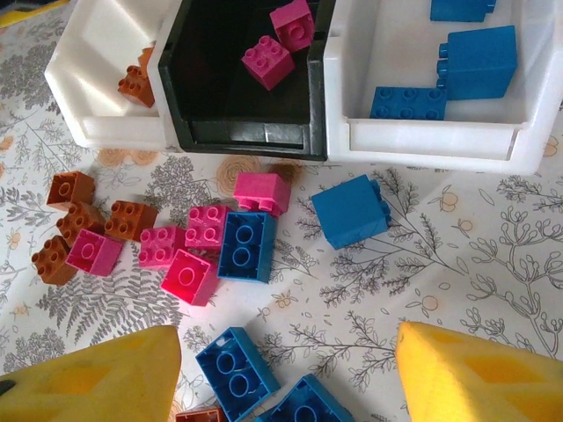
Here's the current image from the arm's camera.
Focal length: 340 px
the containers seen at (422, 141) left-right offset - 8.2 cm right
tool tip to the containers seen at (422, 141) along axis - 13.2 cm
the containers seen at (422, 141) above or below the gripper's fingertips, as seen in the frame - above
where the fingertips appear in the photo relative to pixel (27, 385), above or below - above
